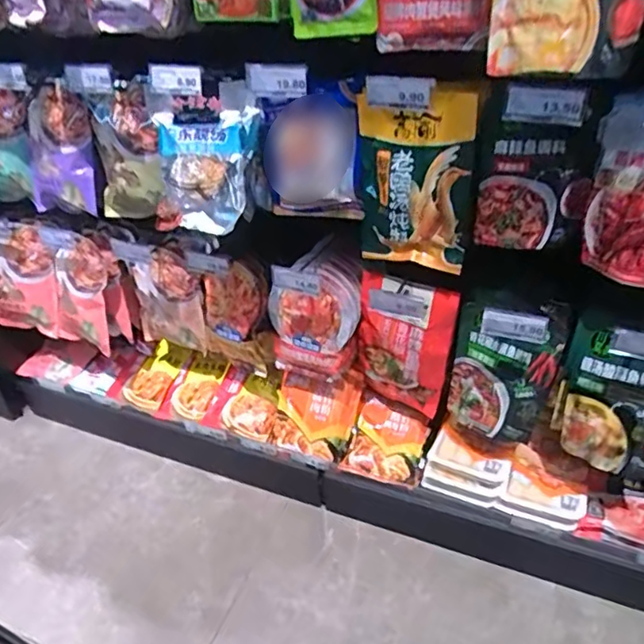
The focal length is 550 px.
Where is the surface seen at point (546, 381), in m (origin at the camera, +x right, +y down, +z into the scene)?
(0.387, 0.102, 0.958)

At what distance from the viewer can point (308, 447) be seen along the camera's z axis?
4.058 feet

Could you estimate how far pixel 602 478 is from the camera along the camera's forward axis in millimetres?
1091

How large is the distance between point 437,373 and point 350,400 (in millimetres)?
232

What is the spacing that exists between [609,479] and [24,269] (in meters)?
1.38

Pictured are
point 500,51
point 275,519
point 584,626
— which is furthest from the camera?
point 275,519

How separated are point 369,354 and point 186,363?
1.888 feet

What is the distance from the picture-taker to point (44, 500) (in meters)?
1.38

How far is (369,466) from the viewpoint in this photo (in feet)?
3.91

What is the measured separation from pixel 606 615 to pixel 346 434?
0.61 meters

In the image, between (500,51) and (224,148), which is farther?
(224,148)

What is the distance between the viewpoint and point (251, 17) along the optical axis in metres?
0.85

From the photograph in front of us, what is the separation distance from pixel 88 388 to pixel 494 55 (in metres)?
1.25

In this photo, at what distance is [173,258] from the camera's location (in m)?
1.21

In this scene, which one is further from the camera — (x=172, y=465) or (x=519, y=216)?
(x=172, y=465)

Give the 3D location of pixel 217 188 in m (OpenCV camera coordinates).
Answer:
(-0.178, -0.228, 0.945)

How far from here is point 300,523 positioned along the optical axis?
4.130 feet

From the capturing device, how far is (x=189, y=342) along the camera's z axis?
1.32 metres

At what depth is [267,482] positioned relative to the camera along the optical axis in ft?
4.38

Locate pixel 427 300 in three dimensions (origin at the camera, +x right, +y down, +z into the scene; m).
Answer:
(0.196, -0.040, 1.026)

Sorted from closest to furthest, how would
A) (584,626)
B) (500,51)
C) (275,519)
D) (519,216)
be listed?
(500,51) → (519,216) → (584,626) → (275,519)

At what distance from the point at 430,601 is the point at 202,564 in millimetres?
480

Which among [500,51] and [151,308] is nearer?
[500,51]
